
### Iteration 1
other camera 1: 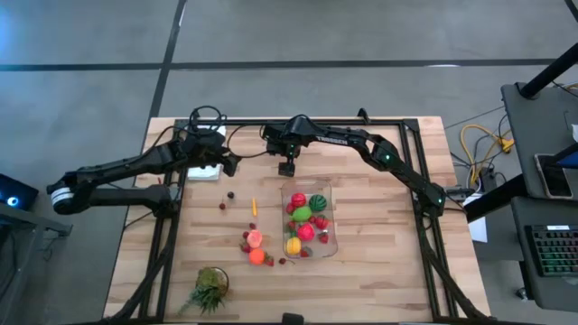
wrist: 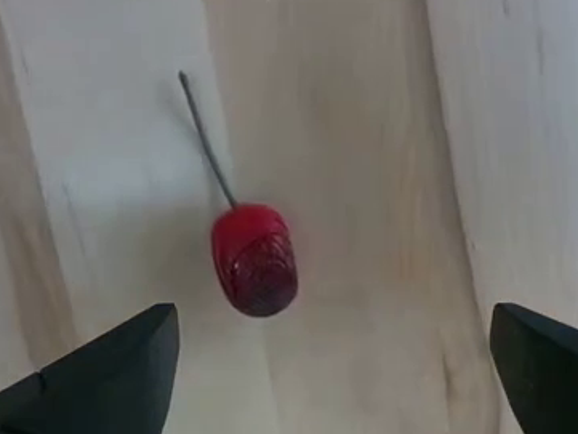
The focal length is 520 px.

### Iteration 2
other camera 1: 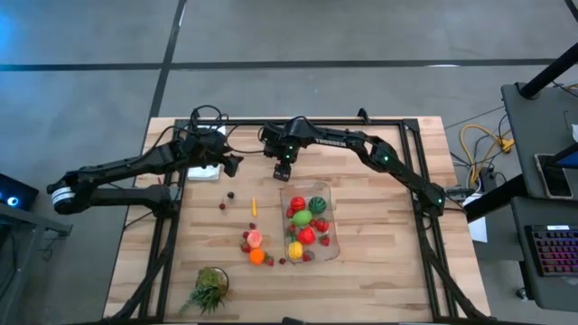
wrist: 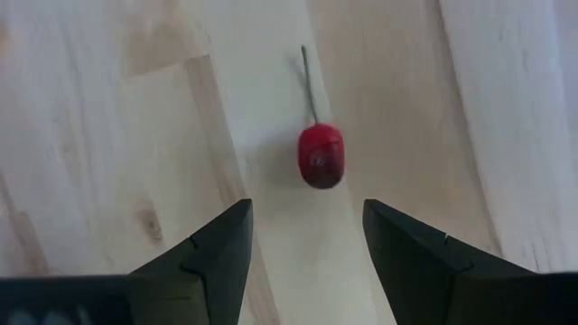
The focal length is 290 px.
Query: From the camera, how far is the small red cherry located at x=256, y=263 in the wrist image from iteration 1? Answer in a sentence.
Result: In camera coordinates, the small red cherry located at x=256, y=263 in the wrist image from iteration 1 has a depth of 108 mm.
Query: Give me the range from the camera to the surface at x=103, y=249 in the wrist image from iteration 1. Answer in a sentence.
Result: The depth of the surface at x=103, y=249 in the wrist image from iteration 1 is 123 mm.
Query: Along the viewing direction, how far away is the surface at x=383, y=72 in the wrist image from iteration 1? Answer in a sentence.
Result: From where the picture was taken, the surface at x=383, y=72 in the wrist image from iteration 1 is about 121 mm away.
